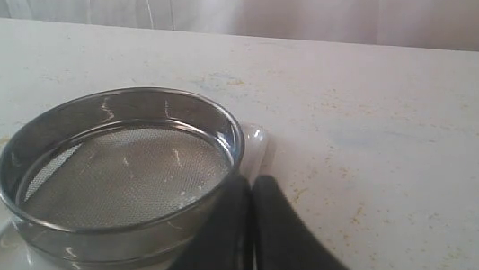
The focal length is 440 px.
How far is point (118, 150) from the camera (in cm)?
46.6
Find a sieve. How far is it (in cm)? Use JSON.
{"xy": [109, 182], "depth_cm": 42.0}
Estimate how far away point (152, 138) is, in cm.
48.3
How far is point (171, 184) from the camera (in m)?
0.41
